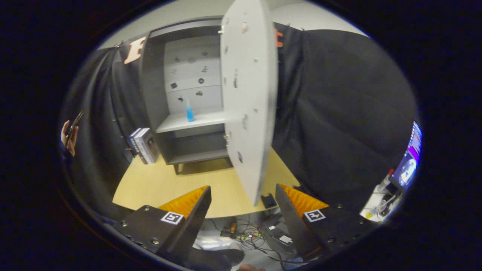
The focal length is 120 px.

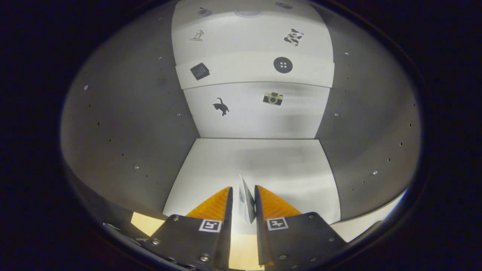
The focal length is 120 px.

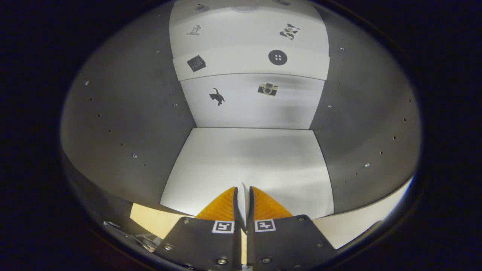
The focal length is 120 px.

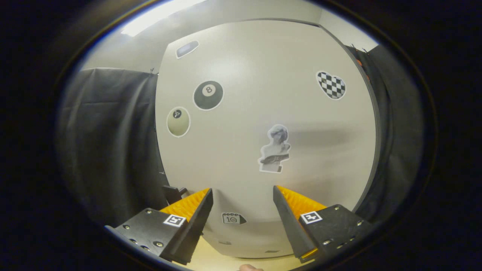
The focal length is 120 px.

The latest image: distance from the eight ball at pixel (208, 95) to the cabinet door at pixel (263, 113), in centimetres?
I get 7.8 cm.
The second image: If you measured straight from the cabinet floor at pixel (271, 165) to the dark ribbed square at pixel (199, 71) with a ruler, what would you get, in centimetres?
Approximately 26.6 cm.
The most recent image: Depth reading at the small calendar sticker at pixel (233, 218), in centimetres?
Close to 16.3 cm.
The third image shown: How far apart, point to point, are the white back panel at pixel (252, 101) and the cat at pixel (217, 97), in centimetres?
Around 8.0 cm.
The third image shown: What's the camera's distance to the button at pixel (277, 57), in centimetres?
About 17.7 cm from the camera.
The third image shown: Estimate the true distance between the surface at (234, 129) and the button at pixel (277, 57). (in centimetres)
They're about 21.5 cm apart.
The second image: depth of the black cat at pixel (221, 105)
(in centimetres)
Roughly 26.1 cm from the viewpoint.
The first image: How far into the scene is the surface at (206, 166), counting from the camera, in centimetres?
Depth: 66.7 cm.
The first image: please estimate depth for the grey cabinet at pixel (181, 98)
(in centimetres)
63.6 cm.
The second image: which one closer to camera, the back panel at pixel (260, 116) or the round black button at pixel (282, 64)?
The round black button is closer.
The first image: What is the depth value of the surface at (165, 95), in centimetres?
The depth is 57.9 cm.
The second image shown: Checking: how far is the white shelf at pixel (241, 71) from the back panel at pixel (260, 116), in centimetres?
The distance is about 12.1 cm.
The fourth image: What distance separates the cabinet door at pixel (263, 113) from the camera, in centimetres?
Its depth is about 14.1 cm.
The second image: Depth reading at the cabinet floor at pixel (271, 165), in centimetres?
Maybe 23.7 cm.
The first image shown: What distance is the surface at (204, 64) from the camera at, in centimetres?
Close to 57.4 cm.
